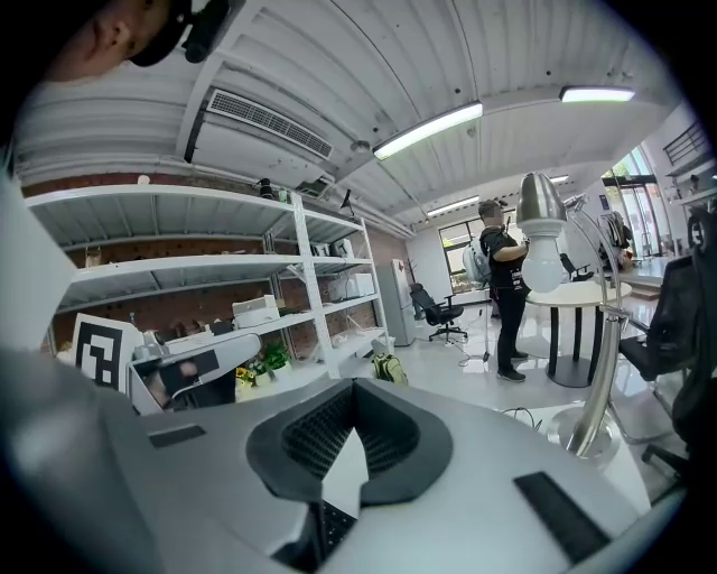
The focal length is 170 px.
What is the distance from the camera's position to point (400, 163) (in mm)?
2241

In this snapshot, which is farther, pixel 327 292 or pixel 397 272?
pixel 397 272

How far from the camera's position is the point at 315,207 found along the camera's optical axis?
229.8 centimetres

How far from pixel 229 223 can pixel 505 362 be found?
275.7 centimetres

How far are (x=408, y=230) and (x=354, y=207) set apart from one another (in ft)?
7.607

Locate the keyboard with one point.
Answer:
(328, 528)

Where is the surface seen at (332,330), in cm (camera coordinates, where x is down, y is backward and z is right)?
(48.7, -225.7, -33.0)

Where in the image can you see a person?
(500, 286)

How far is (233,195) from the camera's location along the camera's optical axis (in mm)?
848

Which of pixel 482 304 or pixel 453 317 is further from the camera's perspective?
pixel 482 304

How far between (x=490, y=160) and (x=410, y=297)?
3.030m

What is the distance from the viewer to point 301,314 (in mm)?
1151

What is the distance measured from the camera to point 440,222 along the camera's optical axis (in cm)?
464.5

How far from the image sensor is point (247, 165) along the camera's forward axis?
4.234 feet

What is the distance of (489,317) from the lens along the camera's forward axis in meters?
3.051

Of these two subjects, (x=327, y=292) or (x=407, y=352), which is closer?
(x=327, y=292)

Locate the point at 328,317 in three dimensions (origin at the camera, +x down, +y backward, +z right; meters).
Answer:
(0.319, -2.253, -0.373)

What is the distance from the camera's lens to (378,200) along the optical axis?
3339 millimetres

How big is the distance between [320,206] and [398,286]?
5.767 ft
